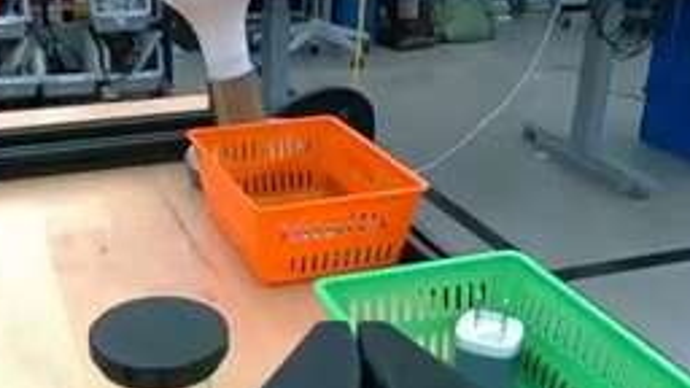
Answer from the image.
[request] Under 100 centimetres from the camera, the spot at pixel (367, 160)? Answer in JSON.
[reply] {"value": true}
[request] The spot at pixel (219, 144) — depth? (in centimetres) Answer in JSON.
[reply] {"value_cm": 65.2}
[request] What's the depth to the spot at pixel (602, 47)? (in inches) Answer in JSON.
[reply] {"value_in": 131.4}
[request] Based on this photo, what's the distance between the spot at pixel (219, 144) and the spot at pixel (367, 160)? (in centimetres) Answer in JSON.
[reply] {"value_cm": 11.5}
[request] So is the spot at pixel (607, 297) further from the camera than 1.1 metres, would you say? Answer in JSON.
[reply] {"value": true}
